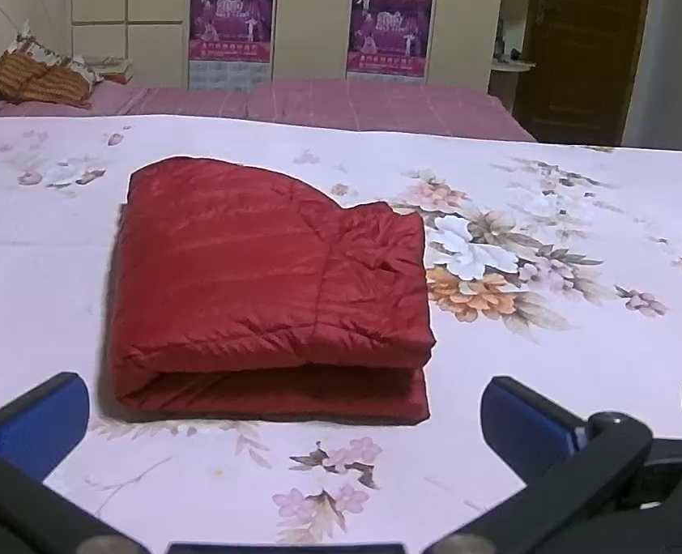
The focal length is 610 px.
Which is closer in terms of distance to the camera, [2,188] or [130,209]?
[130,209]

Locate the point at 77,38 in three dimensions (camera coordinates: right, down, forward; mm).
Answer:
(-1208, -1096, 2455)

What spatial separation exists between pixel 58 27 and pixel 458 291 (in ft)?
7.89

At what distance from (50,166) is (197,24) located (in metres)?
2.08

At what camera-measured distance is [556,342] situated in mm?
503

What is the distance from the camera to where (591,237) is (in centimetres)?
70.5

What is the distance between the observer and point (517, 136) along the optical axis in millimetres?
1931

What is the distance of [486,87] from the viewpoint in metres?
2.81

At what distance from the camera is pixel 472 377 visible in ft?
1.48

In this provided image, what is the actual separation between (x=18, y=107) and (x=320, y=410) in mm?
1771

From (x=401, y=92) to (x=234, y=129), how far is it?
4.906 feet

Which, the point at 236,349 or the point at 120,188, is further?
the point at 120,188

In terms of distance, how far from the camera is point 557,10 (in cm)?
299.1

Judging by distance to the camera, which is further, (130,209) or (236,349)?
(130,209)

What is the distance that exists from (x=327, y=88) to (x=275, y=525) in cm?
208.6

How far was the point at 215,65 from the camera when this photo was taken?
2.63 m

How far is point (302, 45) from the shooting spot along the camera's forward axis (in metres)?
2.63

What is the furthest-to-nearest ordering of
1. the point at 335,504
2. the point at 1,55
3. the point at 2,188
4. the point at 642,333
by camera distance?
1. the point at 1,55
2. the point at 2,188
3. the point at 642,333
4. the point at 335,504

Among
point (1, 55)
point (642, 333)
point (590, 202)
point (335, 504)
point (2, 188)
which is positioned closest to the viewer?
point (335, 504)

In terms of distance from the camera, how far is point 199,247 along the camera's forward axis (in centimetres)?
42.9

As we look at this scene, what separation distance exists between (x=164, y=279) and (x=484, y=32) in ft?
8.77

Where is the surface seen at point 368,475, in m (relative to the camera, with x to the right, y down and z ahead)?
(0.018, 0.119, 0.353)

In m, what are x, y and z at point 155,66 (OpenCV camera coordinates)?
(-0.848, -0.972, 2.590)
